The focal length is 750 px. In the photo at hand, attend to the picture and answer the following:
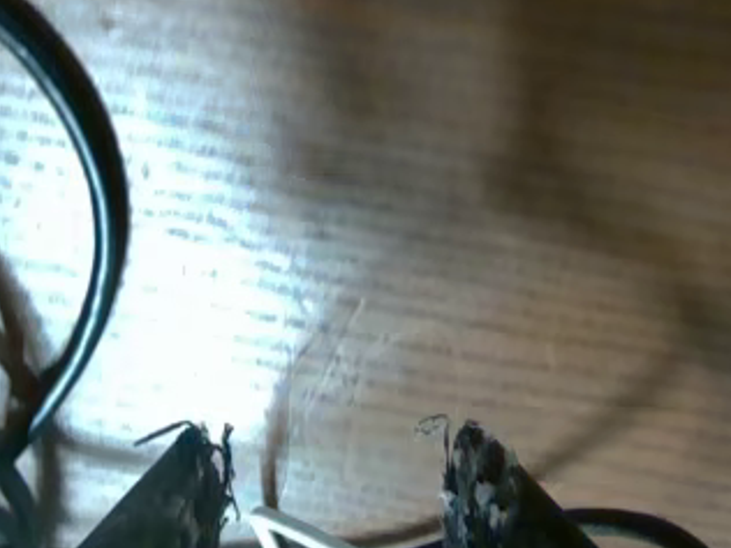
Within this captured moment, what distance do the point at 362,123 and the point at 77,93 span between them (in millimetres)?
42

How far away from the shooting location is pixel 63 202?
116 millimetres

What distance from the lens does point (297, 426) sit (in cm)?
14.2

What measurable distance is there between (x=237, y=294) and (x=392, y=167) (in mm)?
34

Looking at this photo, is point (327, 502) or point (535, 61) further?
point (327, 502)

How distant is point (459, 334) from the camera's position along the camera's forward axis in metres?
0.132

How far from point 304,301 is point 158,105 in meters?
0.041

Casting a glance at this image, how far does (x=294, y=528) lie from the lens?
0.497 ft

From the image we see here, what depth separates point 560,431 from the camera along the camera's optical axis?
144 millimetres

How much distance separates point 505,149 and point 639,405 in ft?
0.192

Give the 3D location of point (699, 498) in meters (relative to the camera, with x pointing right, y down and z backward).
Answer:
(0.066, 0.044, -0.155)

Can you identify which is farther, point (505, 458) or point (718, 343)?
point (718, 343)

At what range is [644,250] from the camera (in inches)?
4.91

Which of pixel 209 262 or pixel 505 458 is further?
pixel 209 262

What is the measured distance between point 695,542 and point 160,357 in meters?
0.111

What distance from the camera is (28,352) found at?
0.131 m

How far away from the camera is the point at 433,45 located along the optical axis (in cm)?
10.6

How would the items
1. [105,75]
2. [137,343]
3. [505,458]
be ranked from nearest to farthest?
1. [505,458]
2. [105,75]
3. [137,343]

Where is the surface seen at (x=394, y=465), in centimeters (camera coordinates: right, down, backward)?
(0.5, 3.7, -14.8)

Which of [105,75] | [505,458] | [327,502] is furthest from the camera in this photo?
[327,502]

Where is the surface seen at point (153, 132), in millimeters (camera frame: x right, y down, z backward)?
(-32, -21, -111)

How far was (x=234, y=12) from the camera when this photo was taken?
0.102m

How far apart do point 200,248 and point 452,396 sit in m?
0.053
